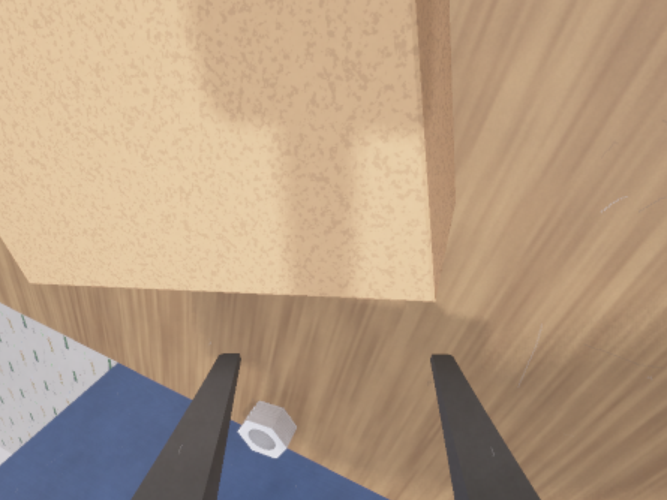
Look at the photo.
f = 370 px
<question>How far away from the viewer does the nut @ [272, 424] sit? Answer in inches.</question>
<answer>9.4</answer>
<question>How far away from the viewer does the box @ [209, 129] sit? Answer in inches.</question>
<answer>3.5</answer>
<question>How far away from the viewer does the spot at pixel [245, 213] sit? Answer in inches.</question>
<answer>3.8</answer>
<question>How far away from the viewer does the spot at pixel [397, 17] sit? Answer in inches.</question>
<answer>2.6</answer>
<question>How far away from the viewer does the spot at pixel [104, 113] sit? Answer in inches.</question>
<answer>3.8</answer>
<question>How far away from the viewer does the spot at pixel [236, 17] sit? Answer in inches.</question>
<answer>2.9</answer>
